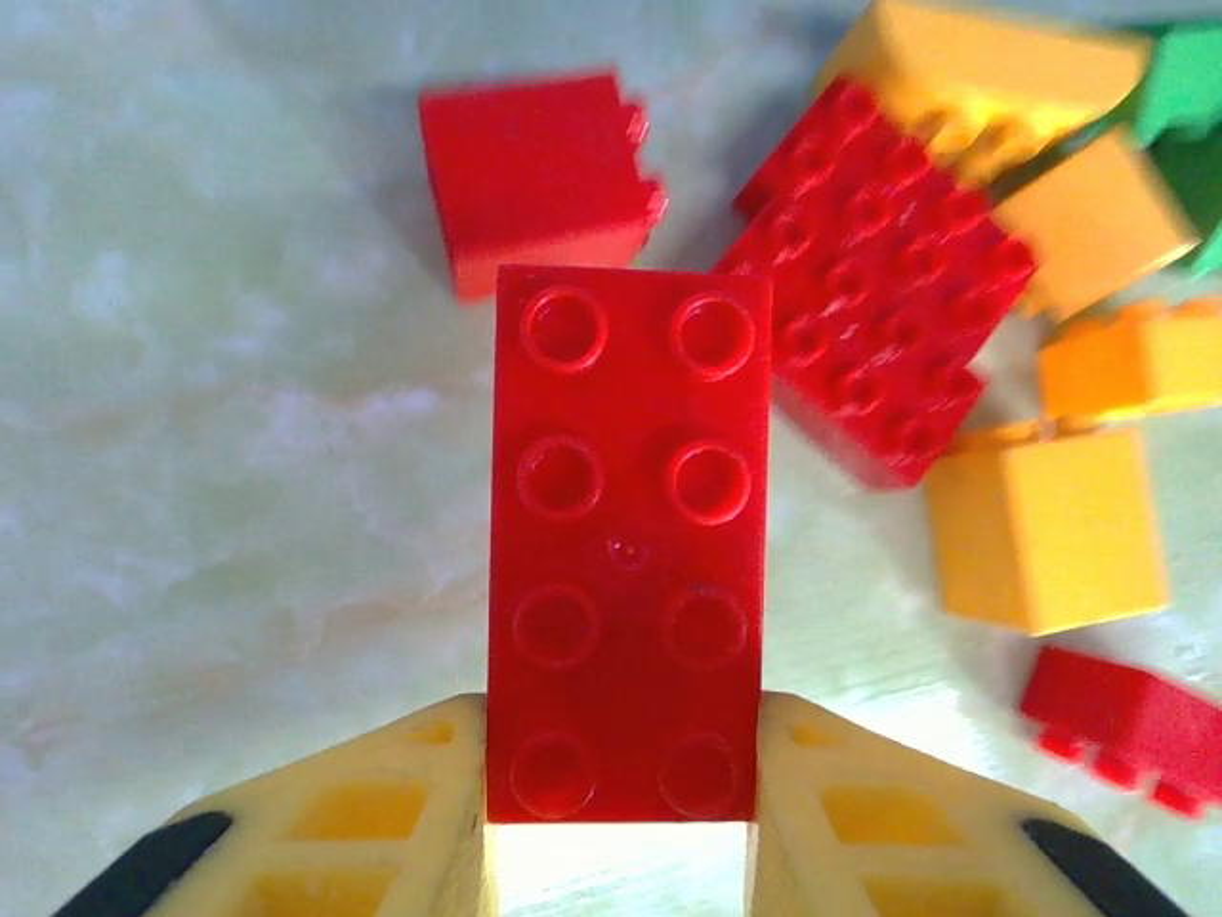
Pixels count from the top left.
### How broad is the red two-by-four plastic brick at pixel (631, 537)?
3.0 cm

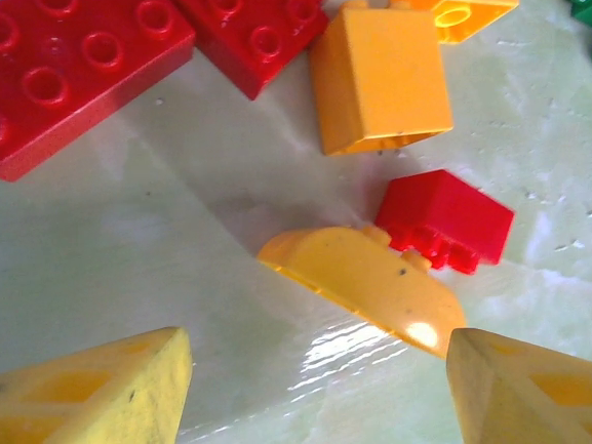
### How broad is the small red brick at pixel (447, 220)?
2.7 cm

